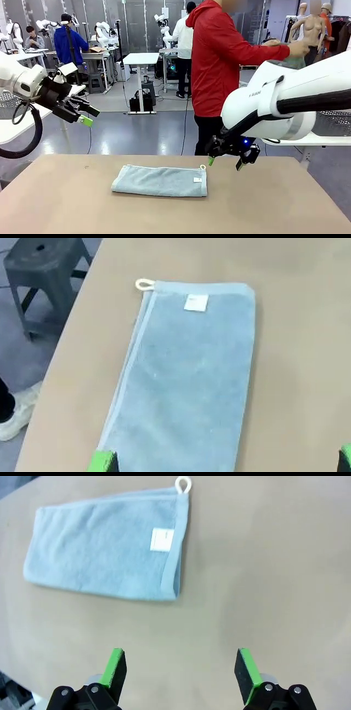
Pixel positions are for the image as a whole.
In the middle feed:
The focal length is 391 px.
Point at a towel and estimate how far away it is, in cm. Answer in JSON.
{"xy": [180, 397], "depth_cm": 49.4}
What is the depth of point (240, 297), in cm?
59.5
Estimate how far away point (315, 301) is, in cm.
60.0
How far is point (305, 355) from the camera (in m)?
0.54
